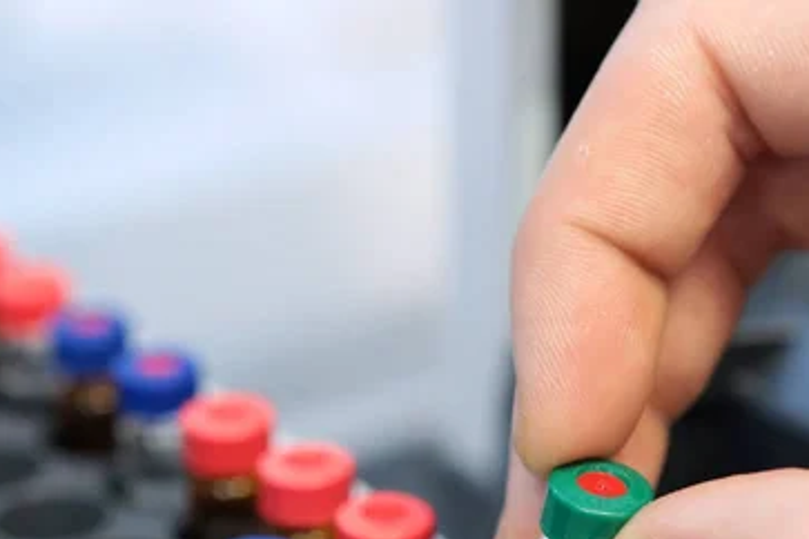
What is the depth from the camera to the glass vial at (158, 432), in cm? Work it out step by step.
Edge pixels: (143, 347), (134, 498)
Physical size across the line of sight ~ 2.0 cm
Size in the image = sqrt((143 - 134)**2 + (498 - 347)**2) = 151 px
Focal length ~ 2450 px
Distance = focal length * physical size / size in the image = 2450 * 2.0 / 151 = 32.5 cm
